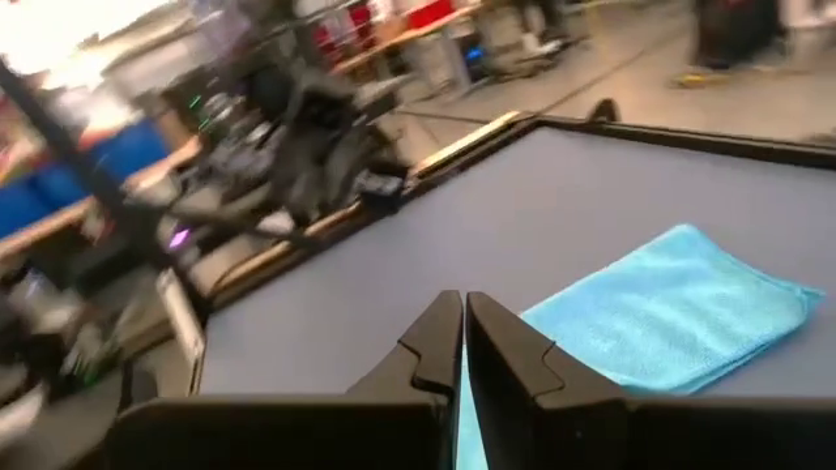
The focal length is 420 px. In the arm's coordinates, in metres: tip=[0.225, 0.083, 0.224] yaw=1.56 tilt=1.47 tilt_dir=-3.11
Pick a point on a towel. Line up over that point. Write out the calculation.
Towel: pixel (666, 313)
Going straight down, the gripper lands: below the image
Error right in the image ≈ 0.115 m
Error up in the image ≈ 0.202 m
Image right, in the arm's axes = (cos(yaw), sin(yaw)) = (cos(1.56), sin(1.56)) = (0.011, 1.000)
Image up, in the arm's axes = (-sin(yaw), cos(yaw)) = (-1.000, 0.011)
Move = error right × image right + error up × image up = 0.115 × (0.011, 1.000) + 0.202 × (-1.000, 0.011) = (-0.201, 0.117) m
Goal = tip + move = (0.225, 0.083) + (-0.201, 0.117) = (0.024, 0.200) m
Length of the move = √((-0.201)² + 0.117²) = 0.233 m
Lined up already (within 0.02 m)? 0.233 ≥ 0.02, so no
